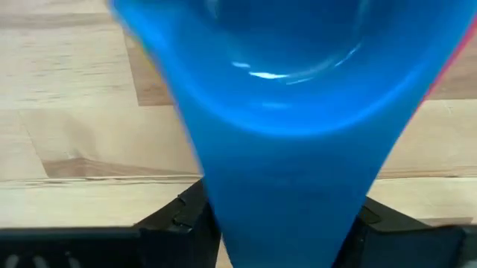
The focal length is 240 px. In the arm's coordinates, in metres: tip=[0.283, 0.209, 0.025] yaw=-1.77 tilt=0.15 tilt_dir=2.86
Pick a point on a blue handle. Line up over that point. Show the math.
Blue handle: pixel (283, 216)
Going straight down, the gripper lands at: (265, 175)
Gap right in the image ~ 0.002 m
Gap up in the image ~ 0.018 m (measured parallel to the ground, though from here the point appears below the landing spot)
Image right, in the arm's axes = (cos(yaw), sin(yaw)) = (cos(-1.77), sin(-1.77)) = (-0.198, -0.980)
Image up, in the arm's axes = (-sin(yaw), cos(yaw)) = (0.980, -0.198)
Move = gap right * image right + gap up * image up = 0.002 * (-0.198, -0.980) + 0.018 * (0.980, -0.198) = (0.017, -0.006) m
New position = tip + move = (0.283, 0.209) + (0.017, -0.006) = (0.300, 0.203) m
Distance to move = sqrt(0.017**2 + (-0.006)**2) = 0.018 m
Lined up before the move (within 0.02 m)? 0.018 < 0.02, so yes
